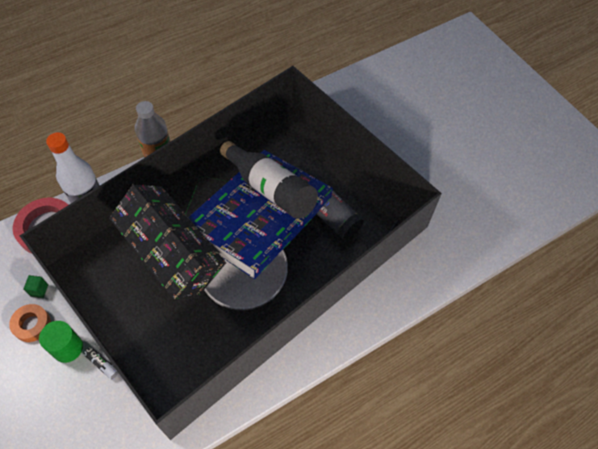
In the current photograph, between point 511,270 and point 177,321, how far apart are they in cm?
138.3

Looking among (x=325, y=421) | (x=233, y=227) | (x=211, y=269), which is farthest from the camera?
(x=325, y=421)

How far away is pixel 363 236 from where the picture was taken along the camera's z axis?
1.125m

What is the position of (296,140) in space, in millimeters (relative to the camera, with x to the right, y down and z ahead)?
(-5, -175, 1235)

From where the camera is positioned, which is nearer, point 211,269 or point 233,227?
point 211,269

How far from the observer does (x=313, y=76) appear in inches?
97.48

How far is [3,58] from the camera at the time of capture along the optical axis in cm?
249.2

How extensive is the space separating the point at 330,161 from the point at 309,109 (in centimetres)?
12.0

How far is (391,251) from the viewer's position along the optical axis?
1074 millimetres

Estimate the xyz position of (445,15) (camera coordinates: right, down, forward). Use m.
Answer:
(0.661, -0.944, 2.677)

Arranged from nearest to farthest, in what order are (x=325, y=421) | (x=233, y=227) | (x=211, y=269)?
(x=211, y=269), (x=233, y=227), (x=325, y=421)

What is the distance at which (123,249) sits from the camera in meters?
1.100

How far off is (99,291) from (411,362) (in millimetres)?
1130

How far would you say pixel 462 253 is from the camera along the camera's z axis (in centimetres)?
111.4

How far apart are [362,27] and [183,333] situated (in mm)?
1984

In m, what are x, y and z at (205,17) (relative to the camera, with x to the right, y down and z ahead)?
(-0.419, -0.926, 2.641)

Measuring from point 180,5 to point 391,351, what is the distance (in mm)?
1810

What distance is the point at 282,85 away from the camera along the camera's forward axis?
3.927 ft

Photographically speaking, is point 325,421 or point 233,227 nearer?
point 233,227

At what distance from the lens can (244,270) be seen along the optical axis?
98.3cm

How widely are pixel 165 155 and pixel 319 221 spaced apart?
12.36 inches

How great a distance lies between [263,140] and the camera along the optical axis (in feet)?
4.047

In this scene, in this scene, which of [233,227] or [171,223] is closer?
[171,223]
